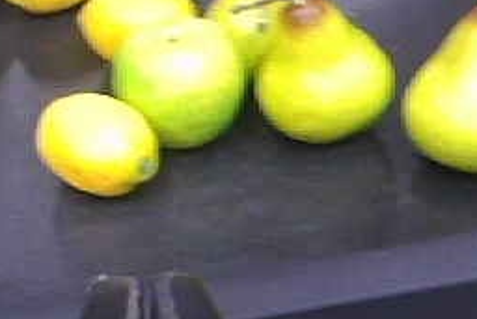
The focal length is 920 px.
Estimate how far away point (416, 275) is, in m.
0.355
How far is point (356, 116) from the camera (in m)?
0.532
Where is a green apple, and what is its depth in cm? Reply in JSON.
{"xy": [177, 69], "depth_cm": 53.5}
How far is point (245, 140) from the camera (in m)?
0.571
